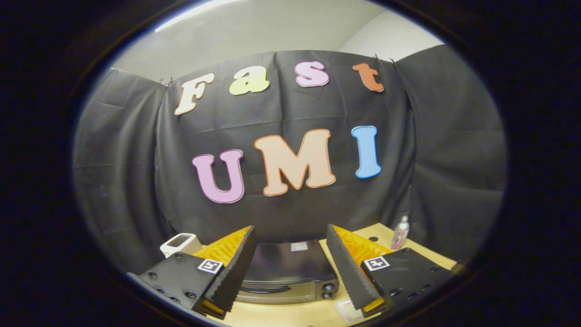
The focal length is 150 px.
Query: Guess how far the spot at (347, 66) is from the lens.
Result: About 69.0 centimeters.
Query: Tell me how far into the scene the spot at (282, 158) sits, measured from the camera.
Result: 68.1 centimeters.
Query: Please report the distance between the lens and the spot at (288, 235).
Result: It's about 73.2 centimeters away.
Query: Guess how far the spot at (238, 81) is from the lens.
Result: 66.6 centimeters, roughly.
